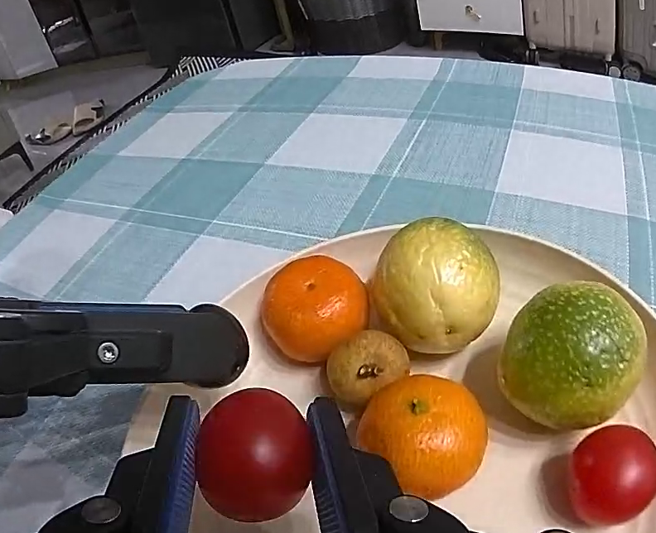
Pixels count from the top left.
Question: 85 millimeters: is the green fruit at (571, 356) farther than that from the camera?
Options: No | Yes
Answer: Yes

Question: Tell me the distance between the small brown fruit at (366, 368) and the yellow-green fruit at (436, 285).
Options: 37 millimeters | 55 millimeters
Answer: 37 millimeters

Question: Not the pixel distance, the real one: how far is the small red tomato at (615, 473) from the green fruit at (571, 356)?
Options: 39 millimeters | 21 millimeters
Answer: 39 millimeters

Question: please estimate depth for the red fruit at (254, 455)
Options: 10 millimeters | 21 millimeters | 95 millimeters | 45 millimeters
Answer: 95 millimeters

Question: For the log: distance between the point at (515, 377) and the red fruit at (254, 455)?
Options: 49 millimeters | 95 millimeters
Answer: 95 millimeters

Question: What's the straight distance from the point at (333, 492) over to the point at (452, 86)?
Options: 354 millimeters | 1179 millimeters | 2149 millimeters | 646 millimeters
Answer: 354 millimeters

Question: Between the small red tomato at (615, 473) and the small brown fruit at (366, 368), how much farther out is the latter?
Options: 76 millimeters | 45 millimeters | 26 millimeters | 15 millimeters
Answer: 45 millimeters

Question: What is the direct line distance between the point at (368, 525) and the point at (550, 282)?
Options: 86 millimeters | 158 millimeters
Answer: 158 millimeters

